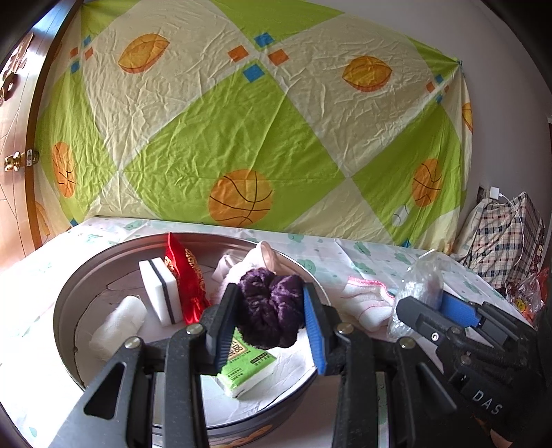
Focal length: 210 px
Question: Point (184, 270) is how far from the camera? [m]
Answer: 0.209 metres

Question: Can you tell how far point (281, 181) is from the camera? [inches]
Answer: 18.3 inches

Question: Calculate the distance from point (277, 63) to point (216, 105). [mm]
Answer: 170 millimetres

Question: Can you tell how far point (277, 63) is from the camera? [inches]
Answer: 13.9 inches

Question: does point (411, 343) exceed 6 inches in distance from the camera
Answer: No

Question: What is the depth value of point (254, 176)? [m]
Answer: 0.454 metres

